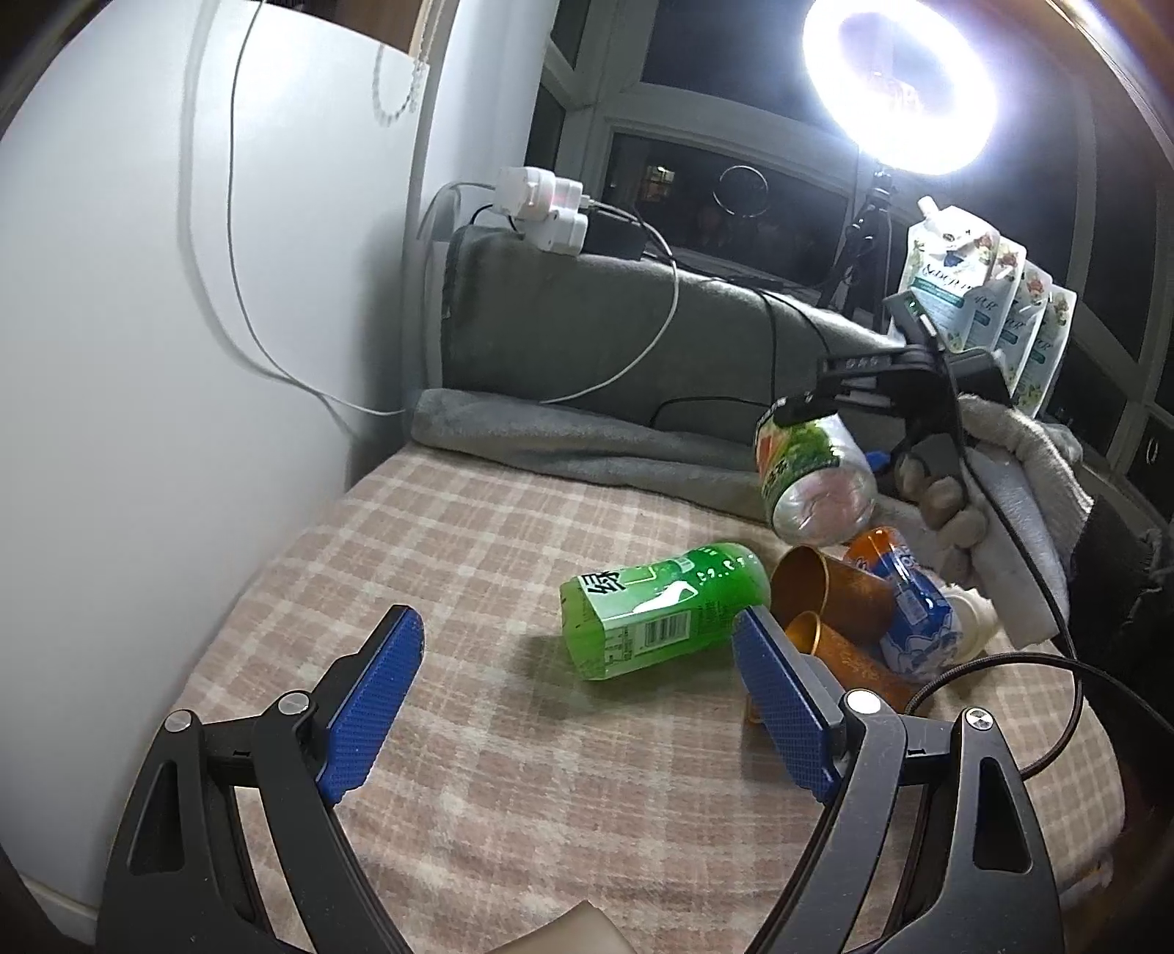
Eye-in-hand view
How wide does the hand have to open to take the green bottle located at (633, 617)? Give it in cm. 5.3 cm
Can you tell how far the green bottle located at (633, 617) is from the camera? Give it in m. 0.214 m
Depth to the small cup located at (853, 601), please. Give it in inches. 9.7 in
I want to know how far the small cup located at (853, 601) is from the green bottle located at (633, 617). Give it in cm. 15.4 cm
